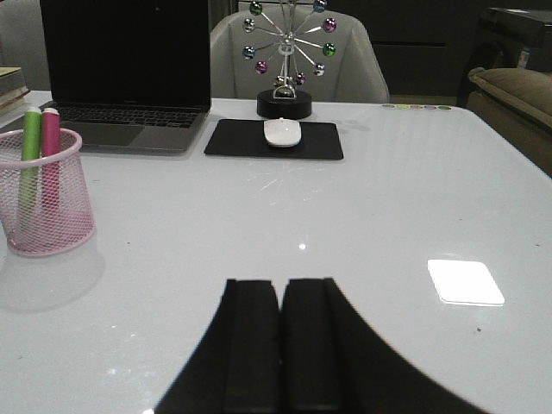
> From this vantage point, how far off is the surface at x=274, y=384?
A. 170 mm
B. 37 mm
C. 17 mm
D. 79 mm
D.
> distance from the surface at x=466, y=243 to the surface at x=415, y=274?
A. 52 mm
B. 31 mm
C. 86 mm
C.
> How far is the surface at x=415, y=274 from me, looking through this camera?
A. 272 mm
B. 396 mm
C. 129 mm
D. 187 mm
B.
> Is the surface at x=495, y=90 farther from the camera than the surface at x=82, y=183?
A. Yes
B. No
A.
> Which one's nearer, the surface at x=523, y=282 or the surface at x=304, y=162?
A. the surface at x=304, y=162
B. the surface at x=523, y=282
B.
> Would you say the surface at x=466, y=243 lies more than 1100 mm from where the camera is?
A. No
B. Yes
A.
